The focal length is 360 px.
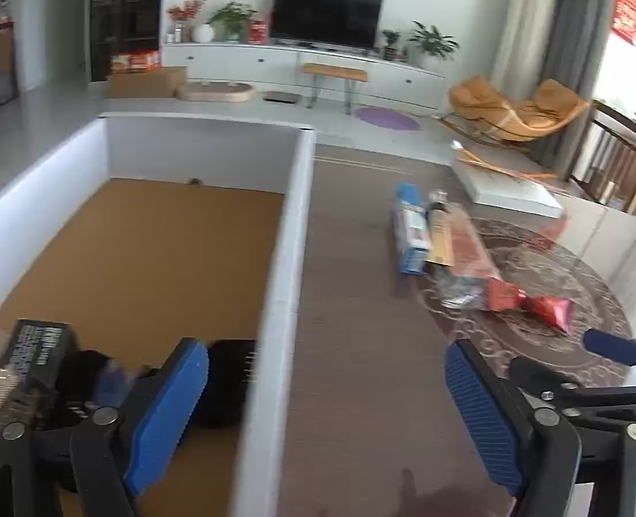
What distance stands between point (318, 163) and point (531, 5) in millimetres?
2874

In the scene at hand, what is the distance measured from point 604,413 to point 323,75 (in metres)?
2.888

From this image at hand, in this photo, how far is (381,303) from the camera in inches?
13.59

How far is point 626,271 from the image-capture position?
0.464 m

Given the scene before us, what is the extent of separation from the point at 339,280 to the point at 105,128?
0.376 meters

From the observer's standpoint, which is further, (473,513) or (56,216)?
(56,216)

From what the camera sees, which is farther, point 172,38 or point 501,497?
point 172,38

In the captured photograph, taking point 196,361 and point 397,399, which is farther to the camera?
point 397,399

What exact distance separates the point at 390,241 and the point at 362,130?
201.7cm

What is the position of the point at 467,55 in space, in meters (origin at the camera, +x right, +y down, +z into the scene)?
(1.302, -1.772, 2.551)

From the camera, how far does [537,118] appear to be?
1924mm

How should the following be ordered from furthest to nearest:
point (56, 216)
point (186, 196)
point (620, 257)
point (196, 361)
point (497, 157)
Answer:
point (497, 157)
point (620, 257)
point (186, 196)
point (56, 216)
point (196, 361)

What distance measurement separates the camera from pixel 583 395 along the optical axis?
13.1cm

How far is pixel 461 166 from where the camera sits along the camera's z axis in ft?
2.011

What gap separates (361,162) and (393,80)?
2441mm

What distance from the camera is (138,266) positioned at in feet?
1.095

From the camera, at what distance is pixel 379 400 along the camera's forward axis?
10.32 inches

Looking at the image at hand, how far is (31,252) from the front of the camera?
0.303 m

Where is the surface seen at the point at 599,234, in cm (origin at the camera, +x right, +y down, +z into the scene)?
(56.4, -4.5, 55.1)

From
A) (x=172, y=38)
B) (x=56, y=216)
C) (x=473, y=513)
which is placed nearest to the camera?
(x=473, y=513)

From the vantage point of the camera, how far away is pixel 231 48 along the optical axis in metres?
2.483

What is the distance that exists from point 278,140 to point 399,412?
337mm

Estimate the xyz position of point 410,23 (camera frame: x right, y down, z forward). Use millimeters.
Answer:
(771, -1966, 2443)
